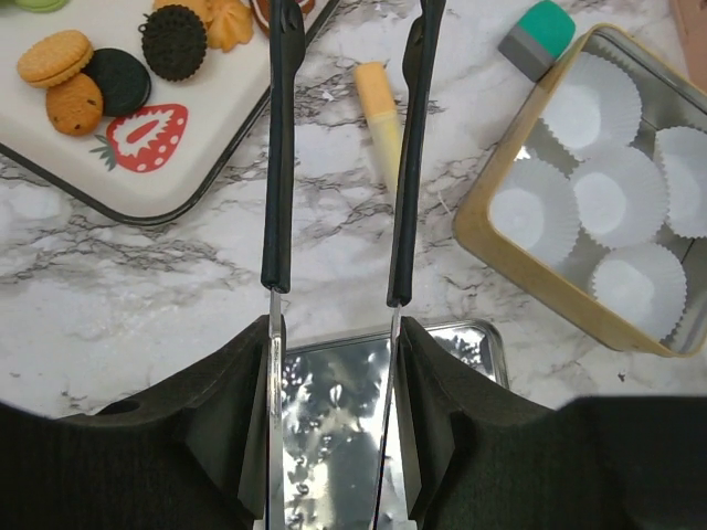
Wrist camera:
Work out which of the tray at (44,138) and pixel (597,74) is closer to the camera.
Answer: The tray at (44,138)
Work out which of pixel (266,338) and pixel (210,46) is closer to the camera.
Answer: Pixel (266,338)
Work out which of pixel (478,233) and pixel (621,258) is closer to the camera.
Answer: Pixel (478,233)
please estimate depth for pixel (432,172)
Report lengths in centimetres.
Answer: About 33.5cm
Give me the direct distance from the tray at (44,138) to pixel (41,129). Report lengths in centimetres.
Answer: About 0.7cm
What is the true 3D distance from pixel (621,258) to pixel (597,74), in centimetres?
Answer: About 14.6cm
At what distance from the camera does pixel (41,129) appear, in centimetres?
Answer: About 29.1cm
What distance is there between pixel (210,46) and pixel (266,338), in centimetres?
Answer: About 27.3cm
